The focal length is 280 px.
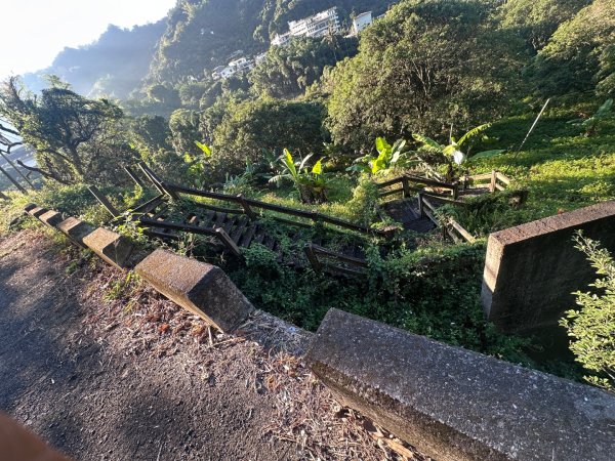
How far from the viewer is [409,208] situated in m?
8.53

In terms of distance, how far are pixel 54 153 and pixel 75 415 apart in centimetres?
1718

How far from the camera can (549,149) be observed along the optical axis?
12.9 meters

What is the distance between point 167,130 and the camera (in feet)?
129

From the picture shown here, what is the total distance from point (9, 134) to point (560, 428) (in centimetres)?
2184

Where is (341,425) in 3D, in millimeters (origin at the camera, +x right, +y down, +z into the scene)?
(280, 1592, 2311)

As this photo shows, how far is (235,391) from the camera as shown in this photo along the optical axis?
2.70 m

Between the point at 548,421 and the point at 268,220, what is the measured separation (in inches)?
214

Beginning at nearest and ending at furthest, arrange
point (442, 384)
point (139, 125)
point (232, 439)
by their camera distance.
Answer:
point (442, 384) < point (232, 439) < point (139, 125)

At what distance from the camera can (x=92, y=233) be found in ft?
15.5

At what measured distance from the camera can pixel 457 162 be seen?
30.7 ft

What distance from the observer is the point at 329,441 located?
7.37 feet

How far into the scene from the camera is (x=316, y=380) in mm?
2602

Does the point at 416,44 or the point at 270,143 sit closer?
the point at 416,44

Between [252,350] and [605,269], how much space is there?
10.8ft

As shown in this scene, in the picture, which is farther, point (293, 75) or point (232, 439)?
point (293, 75)

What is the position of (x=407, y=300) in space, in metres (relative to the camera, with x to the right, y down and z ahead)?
(1.75, 1.23, 4.97)

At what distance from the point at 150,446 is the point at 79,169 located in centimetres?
1843

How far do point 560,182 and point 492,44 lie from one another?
23.1 ft

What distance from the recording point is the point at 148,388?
2.92 meters

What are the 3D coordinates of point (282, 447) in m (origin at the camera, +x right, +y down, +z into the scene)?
(-0.20, 1.76, 2.30)

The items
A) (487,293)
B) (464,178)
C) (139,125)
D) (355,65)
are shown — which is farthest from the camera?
(139,125)

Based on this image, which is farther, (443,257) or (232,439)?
(443,257)
